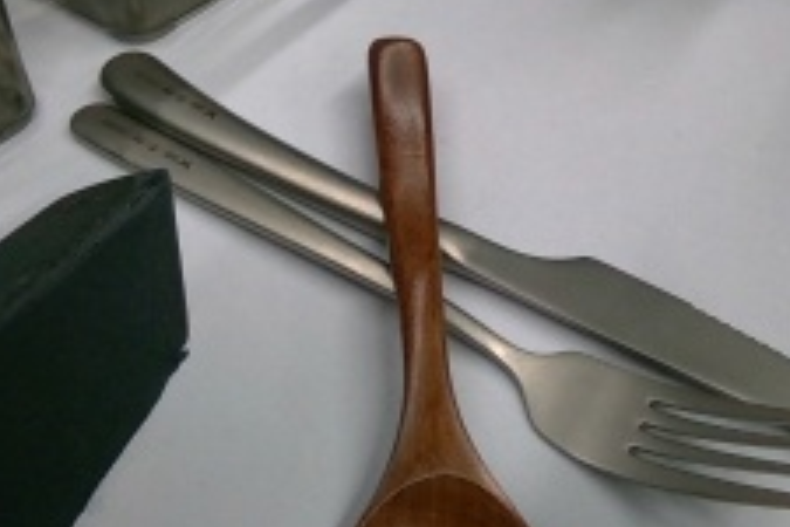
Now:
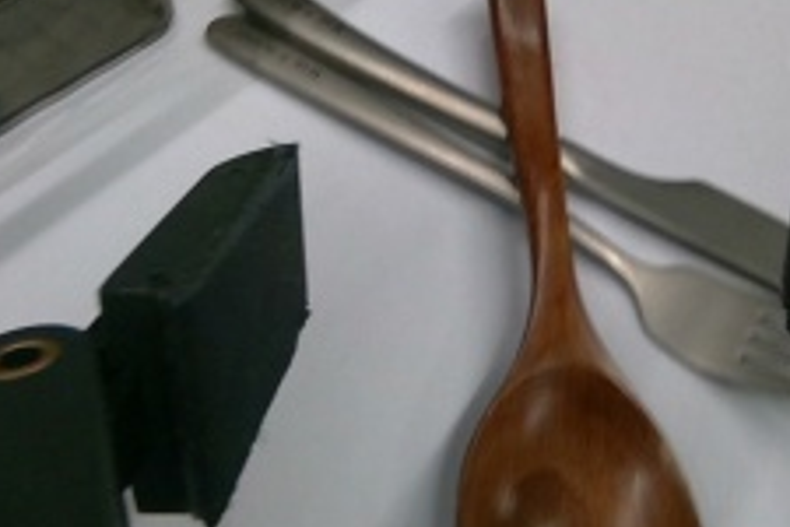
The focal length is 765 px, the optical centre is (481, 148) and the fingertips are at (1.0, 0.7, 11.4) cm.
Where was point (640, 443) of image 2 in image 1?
out of view
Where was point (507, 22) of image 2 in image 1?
[388, 100]
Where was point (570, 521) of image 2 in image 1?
out of view
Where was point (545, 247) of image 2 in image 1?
[419, 345]
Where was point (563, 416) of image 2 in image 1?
out of view
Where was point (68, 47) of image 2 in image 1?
out of view
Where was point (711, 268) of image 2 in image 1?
[600, 353]
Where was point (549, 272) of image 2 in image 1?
[422, 372]
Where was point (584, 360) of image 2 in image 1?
[458, 469]
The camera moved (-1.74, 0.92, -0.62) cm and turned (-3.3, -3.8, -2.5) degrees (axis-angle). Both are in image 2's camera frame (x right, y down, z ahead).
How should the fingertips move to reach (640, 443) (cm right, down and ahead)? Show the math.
Match in image 1: out of view, so can't triangulate
Estimated depth ≈ 13.3 cm
Right of the camera = (x − centre x) × depth / focal length = (640 − 481) × 13.3 / 765 = 2.8 cm
Down from the camera = (y − centre y) × depth / focal length = (443 − 148) × 13.3 / 765 = 5.1 cm
From the fingertips = (right, down, depth) − fingertips = (2.8, 5.1, 13.3) − (1.0, 0.7, 11.4) = (1.8, 4.4, 1.9) cm
Between the fingers? no
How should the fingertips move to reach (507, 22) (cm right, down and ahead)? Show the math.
Match in image 1: (388, 100)
Lens distortion: small
Without the rotation = (388, 100) rotated by (3.3, 3.8, 2.5) degrees = (442, 53)
Parallax in x = 442 − 507 = -65 px
Pixels from centre = 442 − 481 = -39 px
Depth = (focal length × move right − pixels from centre × move ahead) / parallax = (765 × (-1.74) − (-39) × (-0.62)) / (-65) = (-1331.1 − 24.18) / (-65) = -1355.28 / (-65) = 20.9 cm
Right of the camera = (x − centre x) × depth / focal length = (507 − 481) × 20.9 / 765 = 0.7 cm
Down from the camera = (y − centre y) × depth / focal length = (22 − 148) × 20.9 / 765 = -3.4 cm
From the fingertips = (right, down, depth) − fingertips = (0.7, -3.4, 20.9) − (1.0, 0.7, 11.4) = (-0.3, -4.1, 9.5) cm
Between the fingers? no
